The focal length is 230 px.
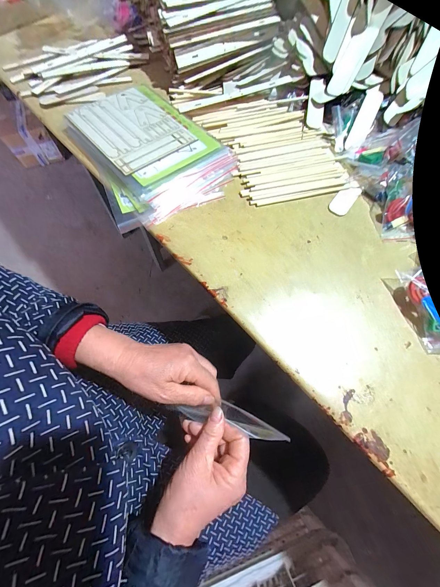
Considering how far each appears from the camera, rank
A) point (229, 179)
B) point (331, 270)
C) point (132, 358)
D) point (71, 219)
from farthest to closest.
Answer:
point (71, 219), point (229, 179), point (331, 270), point (132, 358)

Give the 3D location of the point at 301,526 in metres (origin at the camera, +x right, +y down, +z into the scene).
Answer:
(0.198, 0.562, 0.567)

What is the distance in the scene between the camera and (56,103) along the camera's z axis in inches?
16.65

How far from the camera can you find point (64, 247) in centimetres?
115.6

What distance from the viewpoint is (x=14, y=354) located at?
15.2 centimetres

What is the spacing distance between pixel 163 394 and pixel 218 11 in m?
0.63

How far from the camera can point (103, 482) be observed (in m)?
0.15

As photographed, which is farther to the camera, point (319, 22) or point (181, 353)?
point (319, 22)

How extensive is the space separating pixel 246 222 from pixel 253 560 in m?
0.69

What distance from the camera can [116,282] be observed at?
111.6 cm

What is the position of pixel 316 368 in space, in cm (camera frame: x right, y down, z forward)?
(10.3, 8.0, 25.2)

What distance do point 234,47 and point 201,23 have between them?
64 mm

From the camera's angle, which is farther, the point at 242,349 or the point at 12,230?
the point at 12,230

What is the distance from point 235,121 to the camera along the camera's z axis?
0.40 metres

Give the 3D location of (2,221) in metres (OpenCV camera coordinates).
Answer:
(-1.125, -0.371, 1.213)

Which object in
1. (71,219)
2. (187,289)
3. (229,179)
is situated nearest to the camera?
(229,179)

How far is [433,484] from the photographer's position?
0.21 meters

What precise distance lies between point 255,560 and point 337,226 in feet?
2.27

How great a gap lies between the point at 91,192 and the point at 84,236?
0.21 meters

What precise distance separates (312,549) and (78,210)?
1.48 m

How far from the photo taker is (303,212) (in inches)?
13.44

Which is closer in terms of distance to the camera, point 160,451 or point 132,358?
point 132,358

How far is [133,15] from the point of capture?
19.59 inches
